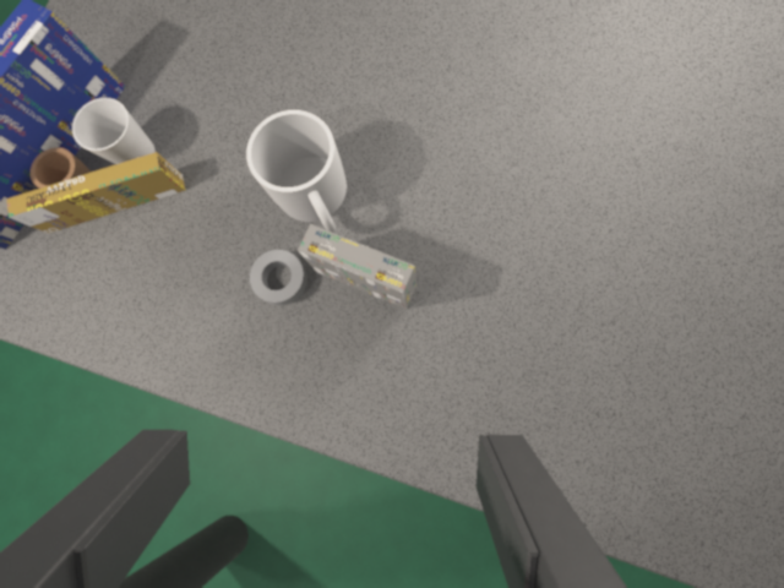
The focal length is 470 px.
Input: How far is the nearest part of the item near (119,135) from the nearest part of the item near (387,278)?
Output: 9.1 inches
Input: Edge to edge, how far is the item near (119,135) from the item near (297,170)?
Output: 5.6 inches
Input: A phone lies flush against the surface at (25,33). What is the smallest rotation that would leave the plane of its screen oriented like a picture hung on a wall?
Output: 89°
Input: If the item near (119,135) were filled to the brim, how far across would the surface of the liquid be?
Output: 2.3 inches
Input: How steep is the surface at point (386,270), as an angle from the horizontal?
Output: 0°
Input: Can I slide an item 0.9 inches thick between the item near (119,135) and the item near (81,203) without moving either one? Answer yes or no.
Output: No
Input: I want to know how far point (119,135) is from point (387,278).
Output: 14.9 inches
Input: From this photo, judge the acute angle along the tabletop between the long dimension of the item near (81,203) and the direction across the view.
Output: 17°
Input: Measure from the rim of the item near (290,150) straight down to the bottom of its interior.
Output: 3.2 inches
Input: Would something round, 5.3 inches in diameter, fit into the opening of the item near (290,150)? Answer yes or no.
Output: No
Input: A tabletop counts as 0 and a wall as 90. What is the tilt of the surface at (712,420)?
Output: 0°
